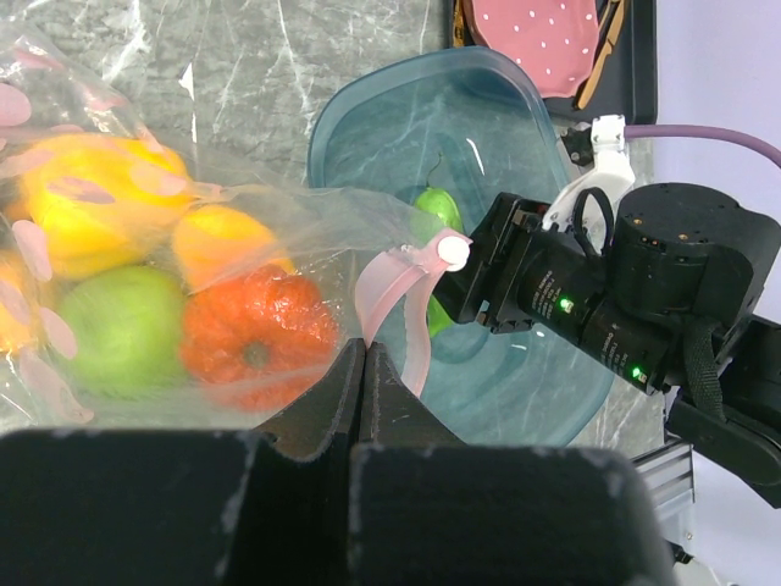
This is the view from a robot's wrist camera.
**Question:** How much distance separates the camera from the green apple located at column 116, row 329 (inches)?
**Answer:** 9.9 in.

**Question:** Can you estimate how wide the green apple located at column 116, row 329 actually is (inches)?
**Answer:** It measures about 2.1 in.

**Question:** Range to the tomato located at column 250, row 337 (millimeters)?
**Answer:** I'd say 255 mm.

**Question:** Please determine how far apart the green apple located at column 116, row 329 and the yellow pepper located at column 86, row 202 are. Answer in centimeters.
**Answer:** Roughly 7.6 cm.

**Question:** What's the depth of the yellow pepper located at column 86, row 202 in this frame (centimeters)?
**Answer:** Estimated at 26.5 cm.

